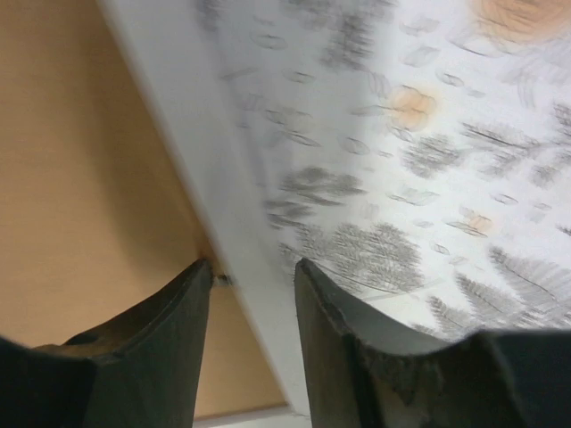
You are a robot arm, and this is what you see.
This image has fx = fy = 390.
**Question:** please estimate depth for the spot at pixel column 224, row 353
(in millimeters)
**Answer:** about 181 millimeters

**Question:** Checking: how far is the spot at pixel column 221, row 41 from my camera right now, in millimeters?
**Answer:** about 120 millimeters

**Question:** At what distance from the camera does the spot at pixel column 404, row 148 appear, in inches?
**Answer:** about 5.9 inches

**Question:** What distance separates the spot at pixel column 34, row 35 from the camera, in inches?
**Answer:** about 3.8 inches

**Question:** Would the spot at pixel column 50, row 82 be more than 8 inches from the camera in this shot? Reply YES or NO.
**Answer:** NO

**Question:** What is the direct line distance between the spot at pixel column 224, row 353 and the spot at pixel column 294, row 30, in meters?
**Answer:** about 0.141 meters

